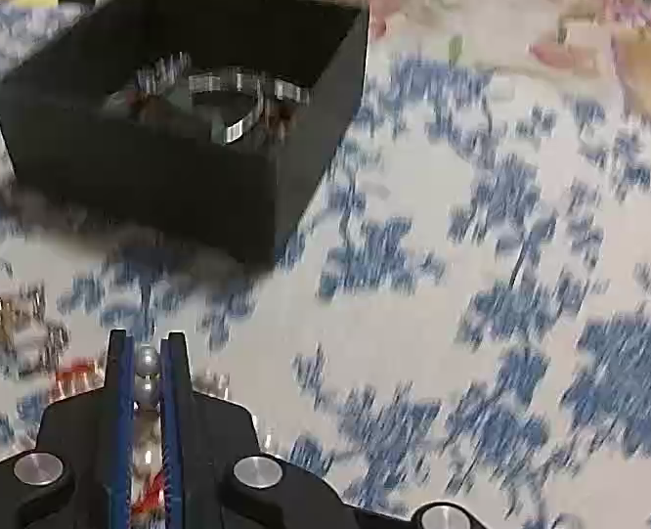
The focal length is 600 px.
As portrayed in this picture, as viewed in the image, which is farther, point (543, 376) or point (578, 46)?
point (578, 46)

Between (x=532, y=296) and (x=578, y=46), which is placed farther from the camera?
(x=578, y=46)

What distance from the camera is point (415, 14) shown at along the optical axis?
3.437ft

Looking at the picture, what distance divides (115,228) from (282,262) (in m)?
0.071

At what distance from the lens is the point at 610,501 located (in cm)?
17.5

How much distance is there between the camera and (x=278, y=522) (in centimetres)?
7.5

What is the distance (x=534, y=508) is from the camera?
0.173 meters

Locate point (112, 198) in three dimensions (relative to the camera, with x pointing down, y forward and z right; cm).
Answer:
(-2.7, 23.1, -8.5)

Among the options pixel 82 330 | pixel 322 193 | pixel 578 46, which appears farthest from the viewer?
pixel 578 46

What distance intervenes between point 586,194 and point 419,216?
0.092 m

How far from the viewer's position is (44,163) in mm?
230

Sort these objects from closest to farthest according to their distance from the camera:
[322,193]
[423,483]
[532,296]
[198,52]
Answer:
[423,483], [532,296], [322,193], [198,52]

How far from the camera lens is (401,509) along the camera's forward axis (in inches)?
6.73

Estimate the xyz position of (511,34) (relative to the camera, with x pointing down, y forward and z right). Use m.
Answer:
(-0.401, 1.025, 0.366)

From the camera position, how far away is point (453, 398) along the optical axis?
0.650 ft

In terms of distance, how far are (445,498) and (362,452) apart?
3.1 cm

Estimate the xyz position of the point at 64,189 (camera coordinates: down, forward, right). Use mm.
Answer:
(-32, 238, -111)

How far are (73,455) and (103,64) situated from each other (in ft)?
0.809

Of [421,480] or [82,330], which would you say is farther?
[82,330]

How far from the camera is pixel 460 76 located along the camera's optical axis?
33.6 centimetres

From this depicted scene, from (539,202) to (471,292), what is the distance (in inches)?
2.71

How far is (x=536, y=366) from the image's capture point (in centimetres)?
20.9

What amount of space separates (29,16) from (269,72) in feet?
0.712
